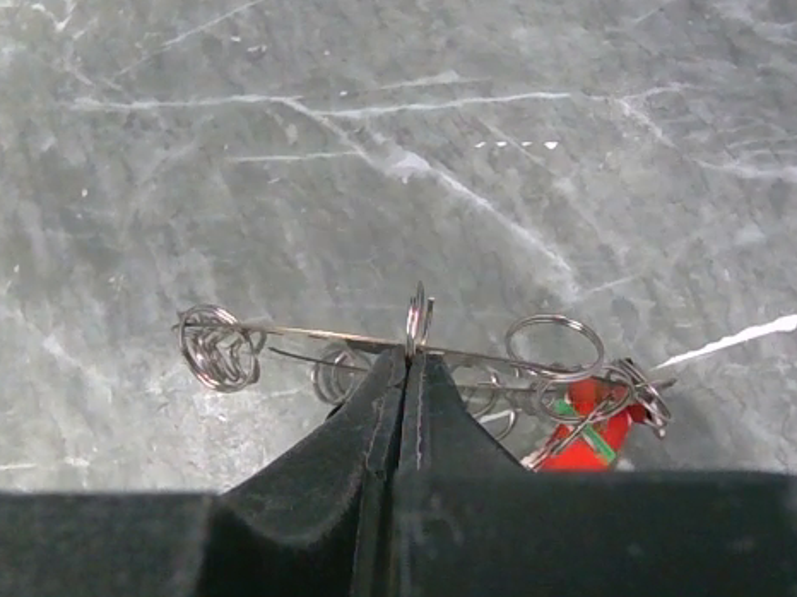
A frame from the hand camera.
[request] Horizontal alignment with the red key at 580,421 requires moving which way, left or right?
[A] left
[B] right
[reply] [B] right
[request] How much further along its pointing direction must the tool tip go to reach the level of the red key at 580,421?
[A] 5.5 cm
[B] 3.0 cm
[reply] [A] 5.5 cm
